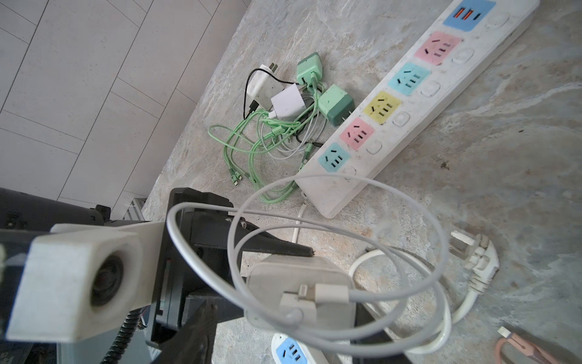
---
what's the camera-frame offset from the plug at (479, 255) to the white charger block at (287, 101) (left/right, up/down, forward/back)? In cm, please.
left: 16.7 centimetres, up: 20.3 centimetres and forward: 17.1 centimetres

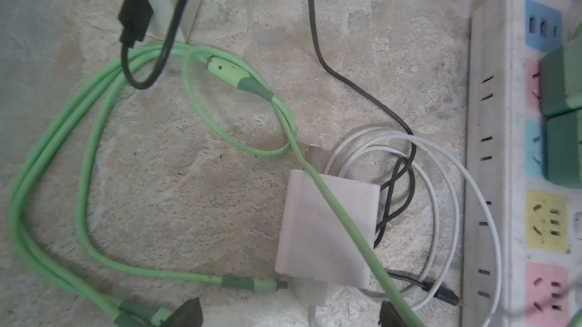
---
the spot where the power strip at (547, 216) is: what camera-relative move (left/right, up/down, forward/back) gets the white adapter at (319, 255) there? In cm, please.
right: 15.0 centimetres, up: 1.4 centimetres and forward: 3.1 centimetres

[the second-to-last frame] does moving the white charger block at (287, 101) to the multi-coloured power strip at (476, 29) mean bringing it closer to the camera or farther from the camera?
closer

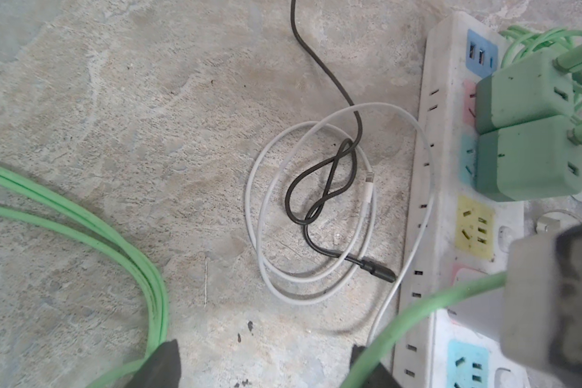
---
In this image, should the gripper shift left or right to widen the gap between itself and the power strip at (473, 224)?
left

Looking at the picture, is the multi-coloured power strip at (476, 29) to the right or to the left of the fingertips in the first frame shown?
right

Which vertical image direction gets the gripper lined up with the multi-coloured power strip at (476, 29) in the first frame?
up

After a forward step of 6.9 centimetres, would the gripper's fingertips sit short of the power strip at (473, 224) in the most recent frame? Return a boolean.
true

